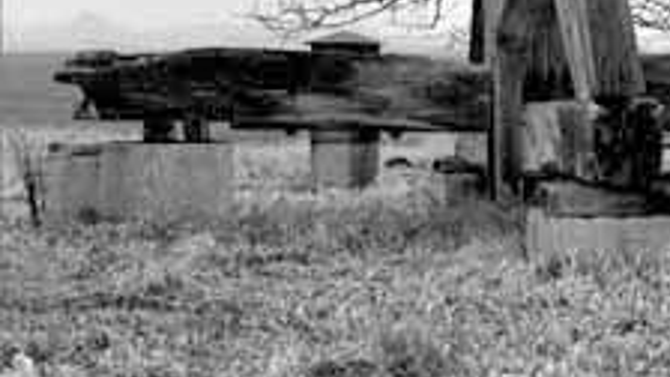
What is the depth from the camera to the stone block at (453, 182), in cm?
1055.5
